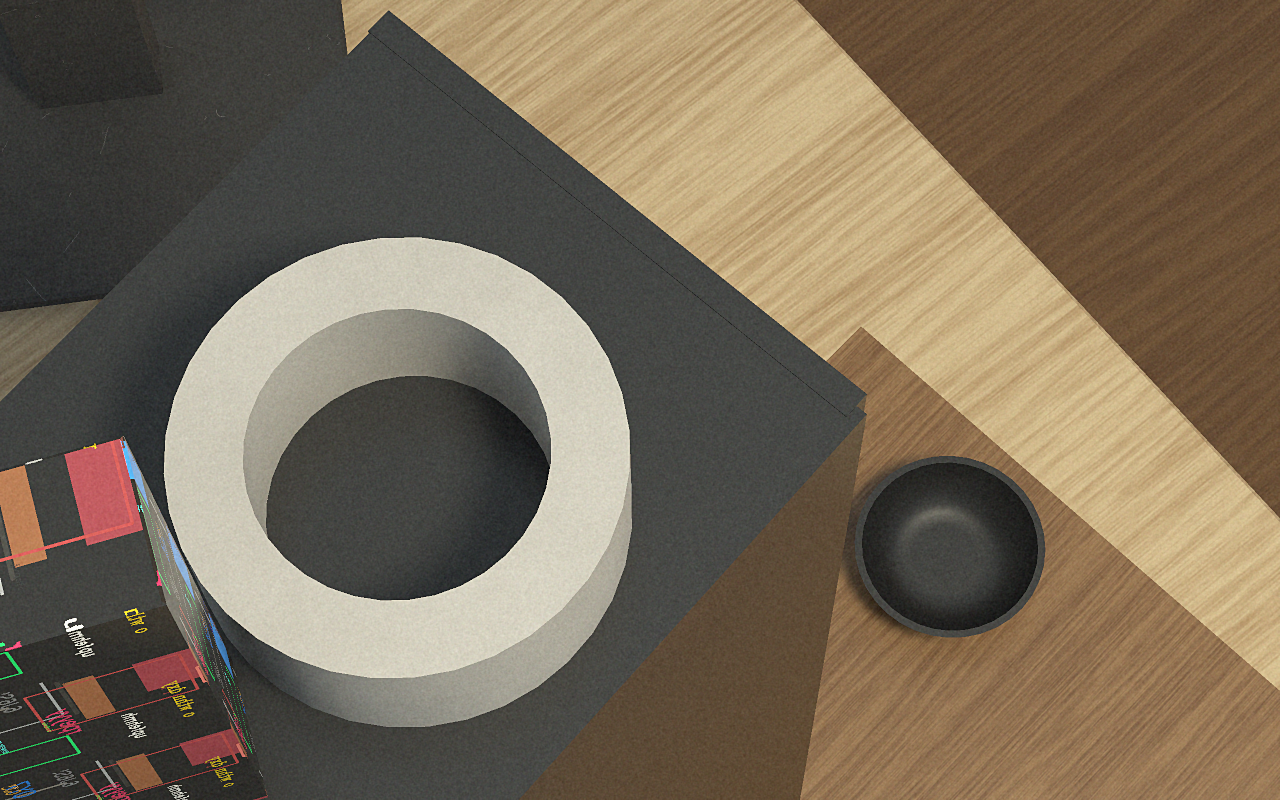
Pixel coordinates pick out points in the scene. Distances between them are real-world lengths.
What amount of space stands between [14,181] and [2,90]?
45 millimetres

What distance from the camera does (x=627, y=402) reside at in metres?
0.84

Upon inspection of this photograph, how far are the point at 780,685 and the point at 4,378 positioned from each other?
48.4cm

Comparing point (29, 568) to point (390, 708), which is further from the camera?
point (390, 708)

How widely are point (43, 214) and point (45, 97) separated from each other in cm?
5.2

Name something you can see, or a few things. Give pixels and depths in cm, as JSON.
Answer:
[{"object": "bowl", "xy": [950, 546], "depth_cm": 134.1}]

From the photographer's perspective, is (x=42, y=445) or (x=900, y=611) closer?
(x=42, y=445)

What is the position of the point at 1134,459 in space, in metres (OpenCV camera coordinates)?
(0.211, 0.025, 1.358)

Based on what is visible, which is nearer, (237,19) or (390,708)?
(390,708)

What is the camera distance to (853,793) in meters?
1.31

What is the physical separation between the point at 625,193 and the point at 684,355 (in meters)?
0.56

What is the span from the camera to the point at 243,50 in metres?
1.42

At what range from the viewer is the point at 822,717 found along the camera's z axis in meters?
1.32

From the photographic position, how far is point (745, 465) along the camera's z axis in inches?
32.79

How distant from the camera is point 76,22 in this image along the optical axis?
4.387ft

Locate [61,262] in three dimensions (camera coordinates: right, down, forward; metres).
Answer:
(-0.251, -0.060, 1.383)

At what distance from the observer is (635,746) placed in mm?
887

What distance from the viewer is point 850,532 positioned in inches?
53.07
